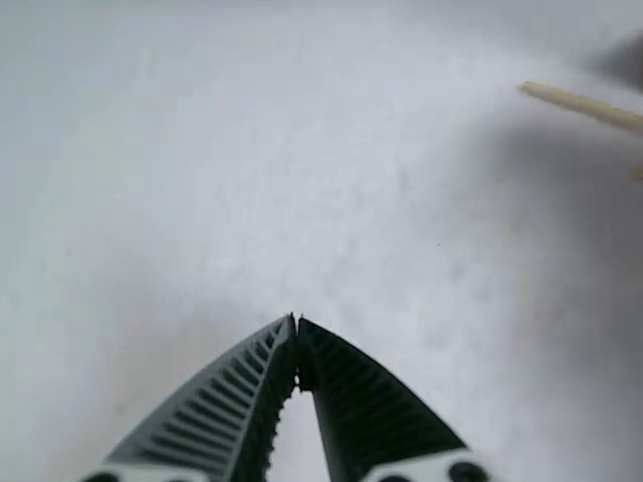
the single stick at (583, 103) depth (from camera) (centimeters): 22.8
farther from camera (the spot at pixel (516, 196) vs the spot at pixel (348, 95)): spot at pixel (348, 95)
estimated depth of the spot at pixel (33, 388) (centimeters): 21.9
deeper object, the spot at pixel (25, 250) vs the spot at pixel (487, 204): spot at pixel (25, 250)
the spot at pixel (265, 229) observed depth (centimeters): 23.2
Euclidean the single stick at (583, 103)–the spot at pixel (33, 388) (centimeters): 30.4
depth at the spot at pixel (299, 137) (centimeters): 25.4
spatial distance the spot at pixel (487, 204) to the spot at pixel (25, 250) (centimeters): 25.0
